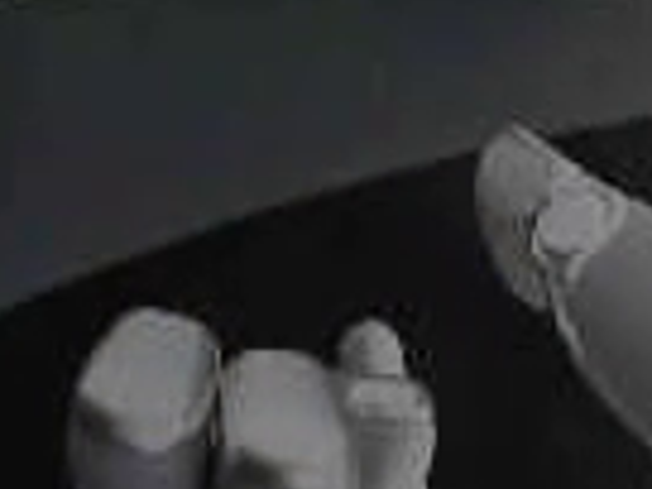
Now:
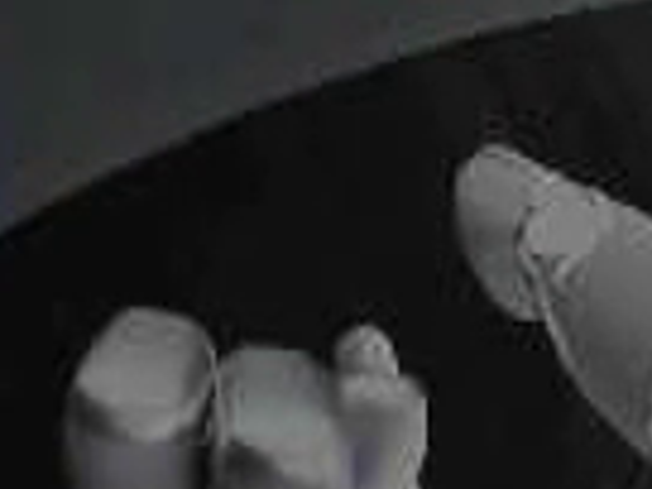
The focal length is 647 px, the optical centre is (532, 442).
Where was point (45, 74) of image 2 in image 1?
[45, 177]
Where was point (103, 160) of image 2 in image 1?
[99, 256]
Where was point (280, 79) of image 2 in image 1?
[275, 190]
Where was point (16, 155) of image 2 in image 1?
[16, 247]
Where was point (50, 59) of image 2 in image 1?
[50, 165]
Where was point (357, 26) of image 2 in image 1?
[351, 144]
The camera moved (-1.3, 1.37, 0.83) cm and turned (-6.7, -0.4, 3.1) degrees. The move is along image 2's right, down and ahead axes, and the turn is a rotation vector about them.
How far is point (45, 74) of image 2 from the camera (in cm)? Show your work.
In image 1: (45, 177)
Lens distortion: too large to triangulate
Depth: about 18.4 cm
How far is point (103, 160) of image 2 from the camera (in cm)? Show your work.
In image 1: (99, 256)
Lens distortion: too large to triangulate
Depth: about 25.5 cm
